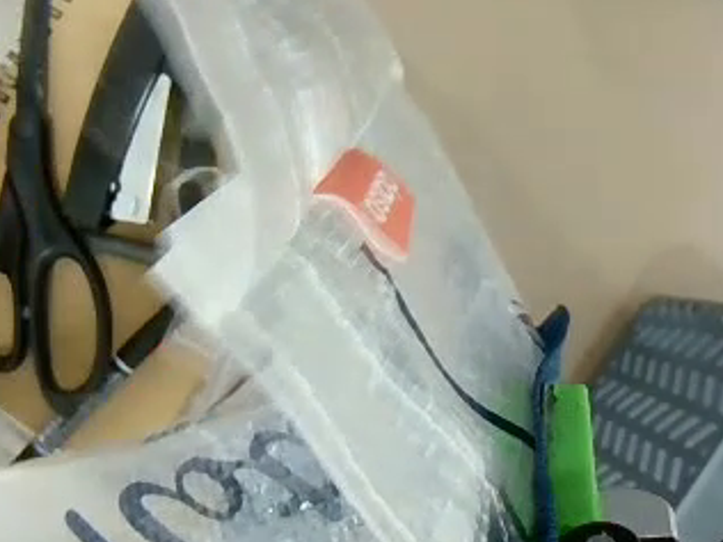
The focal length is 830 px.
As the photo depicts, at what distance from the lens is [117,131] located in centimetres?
31.9

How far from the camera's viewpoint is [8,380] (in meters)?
0.330

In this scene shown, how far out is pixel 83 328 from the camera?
327 millimetres

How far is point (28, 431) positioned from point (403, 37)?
0.800 feet

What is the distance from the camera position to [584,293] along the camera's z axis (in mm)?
403

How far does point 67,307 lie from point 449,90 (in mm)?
197

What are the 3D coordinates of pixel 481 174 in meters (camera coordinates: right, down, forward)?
(0.056, -0.045, 0.386)

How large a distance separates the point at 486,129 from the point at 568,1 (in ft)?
0.262

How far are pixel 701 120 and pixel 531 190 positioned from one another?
10.7cm

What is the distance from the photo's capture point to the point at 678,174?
1.342ft

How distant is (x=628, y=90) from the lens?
399 mm

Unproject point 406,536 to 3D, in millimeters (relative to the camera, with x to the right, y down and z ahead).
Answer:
(5, 32, 98)

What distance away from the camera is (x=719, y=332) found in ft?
1.106

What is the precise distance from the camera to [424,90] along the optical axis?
0.378 m

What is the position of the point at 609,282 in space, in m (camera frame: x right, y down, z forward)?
(0.125, 0.006, 0.405)

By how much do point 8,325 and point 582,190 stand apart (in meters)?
0.274

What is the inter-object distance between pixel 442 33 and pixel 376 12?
0.033 meters

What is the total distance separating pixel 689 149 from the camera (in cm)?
40.9
